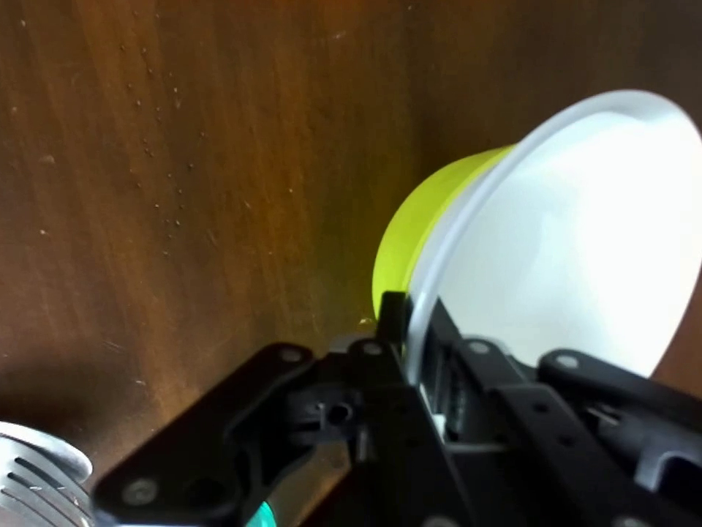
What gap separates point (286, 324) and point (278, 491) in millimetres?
115

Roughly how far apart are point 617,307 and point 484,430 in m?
0.126

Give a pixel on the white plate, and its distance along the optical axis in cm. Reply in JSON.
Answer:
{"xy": [576, 242], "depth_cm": 20.7}

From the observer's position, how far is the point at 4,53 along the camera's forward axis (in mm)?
173

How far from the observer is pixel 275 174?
20.7 centimetres

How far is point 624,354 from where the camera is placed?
0.215m

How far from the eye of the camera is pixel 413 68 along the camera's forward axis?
8.36 inches

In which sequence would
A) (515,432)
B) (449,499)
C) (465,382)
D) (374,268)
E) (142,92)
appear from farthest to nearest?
(374,268), (142,92), (465,382), (515,432), (449,499)

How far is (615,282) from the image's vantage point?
211 millimetres

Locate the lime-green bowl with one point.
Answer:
(423, 220)

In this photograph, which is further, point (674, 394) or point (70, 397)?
point (70, 397)

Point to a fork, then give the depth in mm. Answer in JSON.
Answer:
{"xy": [9, 468], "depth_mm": 198}

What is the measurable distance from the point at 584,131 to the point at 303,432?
0.132m

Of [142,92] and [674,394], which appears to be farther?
[142,92]

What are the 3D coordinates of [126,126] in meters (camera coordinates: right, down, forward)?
(-0.081, -0.050, 0.188)

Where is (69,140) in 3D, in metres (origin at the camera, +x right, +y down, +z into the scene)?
(-0.101, -0.044, 0.184)

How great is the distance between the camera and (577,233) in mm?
205

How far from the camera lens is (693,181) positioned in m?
0.186

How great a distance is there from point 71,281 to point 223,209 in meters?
0.063

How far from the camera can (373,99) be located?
211 millimetres
